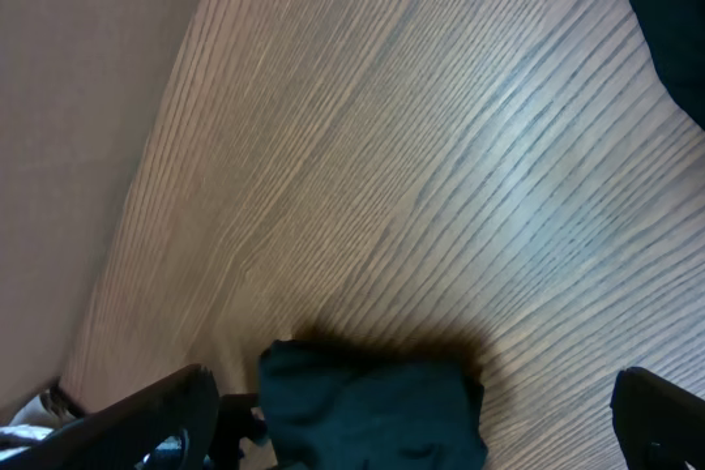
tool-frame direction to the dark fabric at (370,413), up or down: Down.
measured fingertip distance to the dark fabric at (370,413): 25.9 cm.
